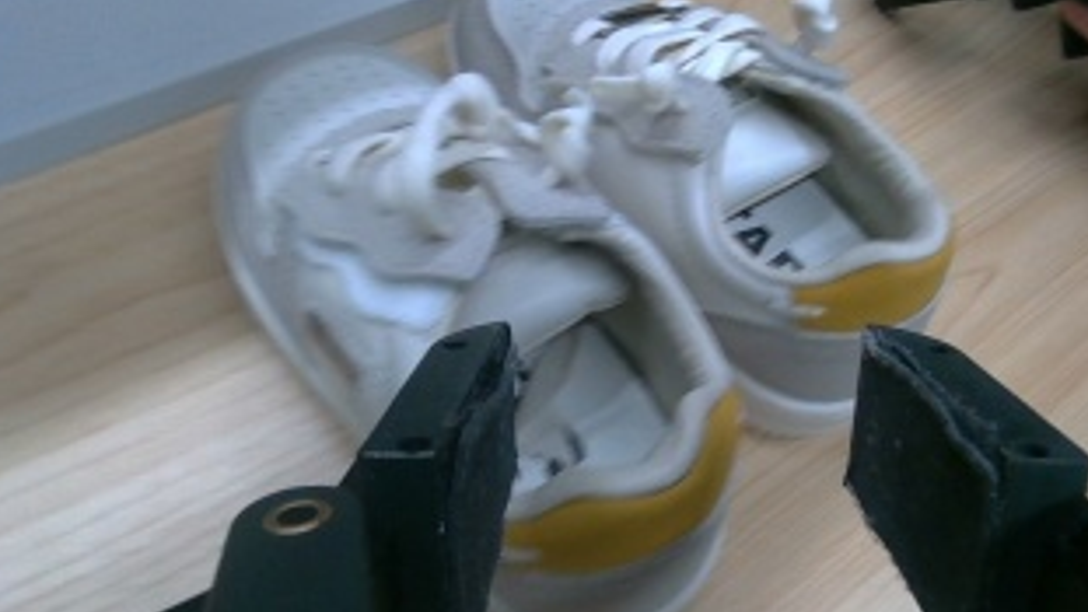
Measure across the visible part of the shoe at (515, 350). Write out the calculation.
Physical size ≈ 15.6 cm
Edges: (293, 65), (699, 587)
Size in pixels = √((699 − 293)² + (587 − 65)²) = 661 px
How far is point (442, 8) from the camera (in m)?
0.245
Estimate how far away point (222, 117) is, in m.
0.218
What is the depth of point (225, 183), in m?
0.177
